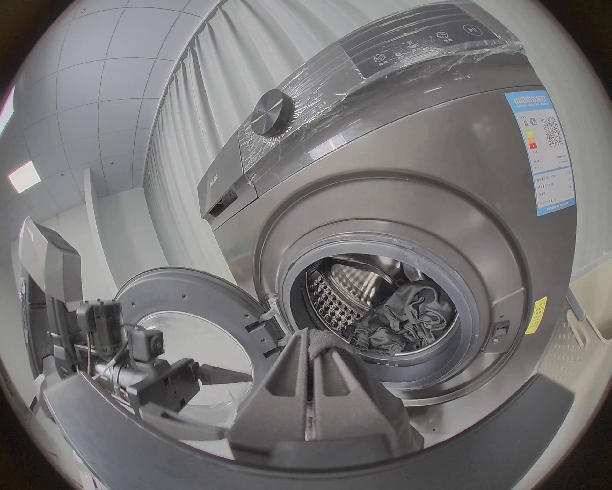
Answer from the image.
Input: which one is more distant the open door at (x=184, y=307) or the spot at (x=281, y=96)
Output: the open door at (x=184, y=307)
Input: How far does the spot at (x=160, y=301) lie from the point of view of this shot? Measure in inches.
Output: ~10.0 in
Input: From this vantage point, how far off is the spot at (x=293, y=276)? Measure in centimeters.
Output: ~26.7 cm
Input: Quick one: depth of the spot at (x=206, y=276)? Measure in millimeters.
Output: ~297 mm
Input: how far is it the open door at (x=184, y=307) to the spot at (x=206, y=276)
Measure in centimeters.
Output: ~7.8 cm
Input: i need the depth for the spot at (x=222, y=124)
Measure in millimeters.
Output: ~904 mm
